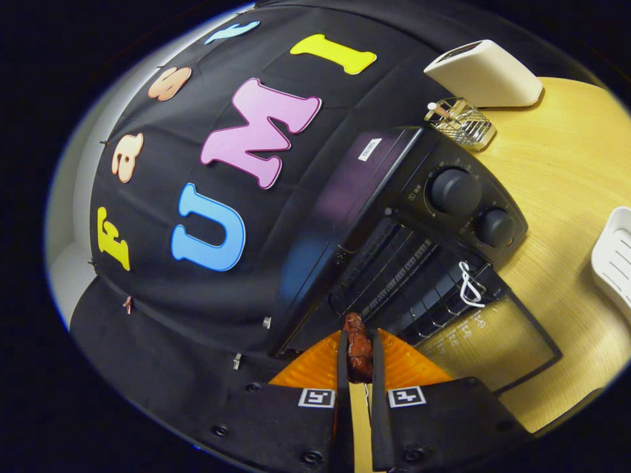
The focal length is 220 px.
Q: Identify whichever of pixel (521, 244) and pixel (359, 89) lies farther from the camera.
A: pixel (359, 89)
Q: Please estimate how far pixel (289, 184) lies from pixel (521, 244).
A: around 63.0 cm
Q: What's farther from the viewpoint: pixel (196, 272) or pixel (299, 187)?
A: pixel (196, 272)
